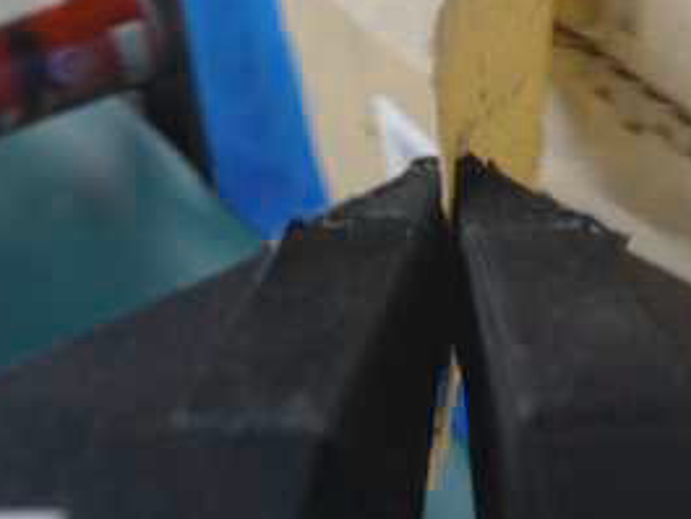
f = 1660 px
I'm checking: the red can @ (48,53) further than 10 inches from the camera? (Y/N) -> Y.
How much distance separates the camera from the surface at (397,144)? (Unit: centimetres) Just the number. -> 26.2
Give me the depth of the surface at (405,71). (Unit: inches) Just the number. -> 9.4
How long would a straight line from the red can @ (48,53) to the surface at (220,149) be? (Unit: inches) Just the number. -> 4.3
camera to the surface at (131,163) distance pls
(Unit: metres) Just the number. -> 0.793
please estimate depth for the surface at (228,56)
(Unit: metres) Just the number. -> 0.701
